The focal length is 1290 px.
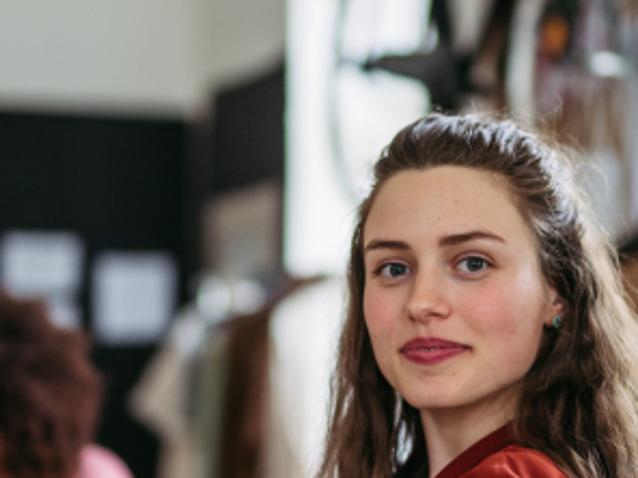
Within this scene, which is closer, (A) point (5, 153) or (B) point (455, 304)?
(B) point (455, 304)

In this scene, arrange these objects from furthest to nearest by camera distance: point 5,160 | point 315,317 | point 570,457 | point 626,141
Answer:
point 5,160 > point 315,317 > point 626,141 > point 570,457

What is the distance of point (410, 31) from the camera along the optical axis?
3.88m

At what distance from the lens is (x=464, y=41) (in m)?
3.33

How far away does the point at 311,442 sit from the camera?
11.1ft

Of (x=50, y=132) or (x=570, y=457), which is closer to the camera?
(x=570, y=457)

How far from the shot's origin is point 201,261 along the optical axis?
16.9 feet

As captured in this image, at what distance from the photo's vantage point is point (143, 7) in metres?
5.26

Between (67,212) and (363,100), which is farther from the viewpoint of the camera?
(67,212)

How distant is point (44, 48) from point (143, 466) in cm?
170

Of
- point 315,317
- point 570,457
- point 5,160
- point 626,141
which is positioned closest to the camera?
point 570,457

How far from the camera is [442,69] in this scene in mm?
3030

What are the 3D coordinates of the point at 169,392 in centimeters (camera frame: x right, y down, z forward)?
(-49, 50, 421)

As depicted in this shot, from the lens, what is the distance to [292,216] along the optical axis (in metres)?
4.33

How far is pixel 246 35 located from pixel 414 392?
370 cm

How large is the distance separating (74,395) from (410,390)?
49.1 inches

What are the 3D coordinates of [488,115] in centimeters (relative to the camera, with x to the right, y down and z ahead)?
(18, -13, 138)

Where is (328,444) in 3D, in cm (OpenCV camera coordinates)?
(1, 24, 148)

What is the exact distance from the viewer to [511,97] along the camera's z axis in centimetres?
292

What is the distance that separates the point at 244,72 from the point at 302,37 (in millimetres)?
448

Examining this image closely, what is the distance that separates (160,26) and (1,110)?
73cm

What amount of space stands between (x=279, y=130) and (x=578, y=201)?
3.15m

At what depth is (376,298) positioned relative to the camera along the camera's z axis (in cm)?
128
